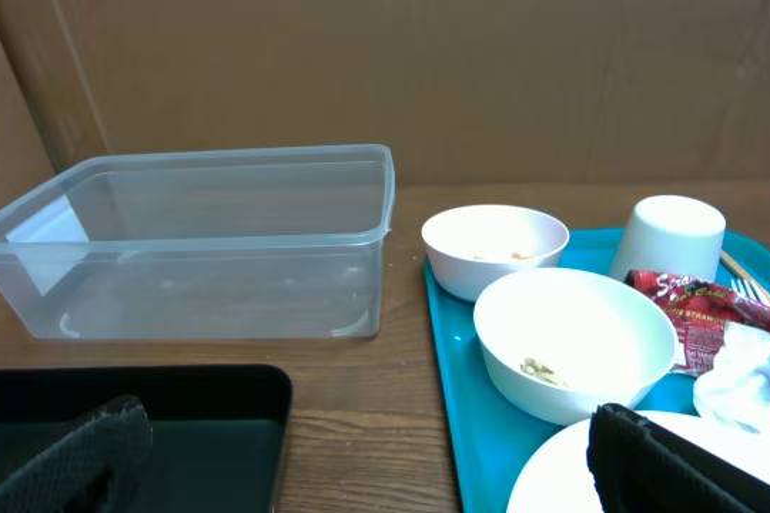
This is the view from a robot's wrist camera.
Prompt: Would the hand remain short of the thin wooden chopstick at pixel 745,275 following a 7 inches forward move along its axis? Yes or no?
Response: Yes.

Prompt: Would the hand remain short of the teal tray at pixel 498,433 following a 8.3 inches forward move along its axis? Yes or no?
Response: No.

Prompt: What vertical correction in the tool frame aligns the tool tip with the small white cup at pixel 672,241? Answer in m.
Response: Down 0.058 meters.

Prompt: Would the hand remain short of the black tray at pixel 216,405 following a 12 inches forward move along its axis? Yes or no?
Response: No.

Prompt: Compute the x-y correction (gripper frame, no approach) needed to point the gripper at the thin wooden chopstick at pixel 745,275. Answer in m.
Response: Right 0.321 meters, down 0.114 meters.

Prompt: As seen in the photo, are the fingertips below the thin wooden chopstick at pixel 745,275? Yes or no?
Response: Yes.

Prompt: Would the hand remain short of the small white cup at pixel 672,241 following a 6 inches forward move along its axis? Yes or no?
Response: Yes.

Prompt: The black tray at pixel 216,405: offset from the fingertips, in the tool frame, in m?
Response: Left 0.098 meters, down 0.142 meters, forward 0.152 meters.

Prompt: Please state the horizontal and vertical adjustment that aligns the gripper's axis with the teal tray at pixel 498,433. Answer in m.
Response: Right 0.078 meters, down 0.148 meters.

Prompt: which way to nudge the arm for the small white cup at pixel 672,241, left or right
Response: Right.

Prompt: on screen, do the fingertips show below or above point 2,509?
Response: Above.

